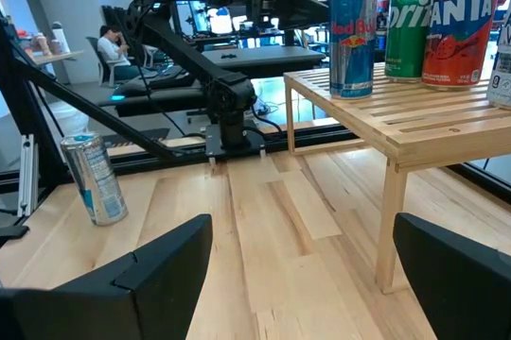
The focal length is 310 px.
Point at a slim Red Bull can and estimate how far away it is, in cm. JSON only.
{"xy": [350, 76], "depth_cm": 35.3}
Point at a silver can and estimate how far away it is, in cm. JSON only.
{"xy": [85, 152], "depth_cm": 41.1}
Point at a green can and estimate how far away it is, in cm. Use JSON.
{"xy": [400, 70], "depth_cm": 42.0}
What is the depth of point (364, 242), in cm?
38.7
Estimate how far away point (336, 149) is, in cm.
65.8
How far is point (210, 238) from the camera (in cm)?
10.4
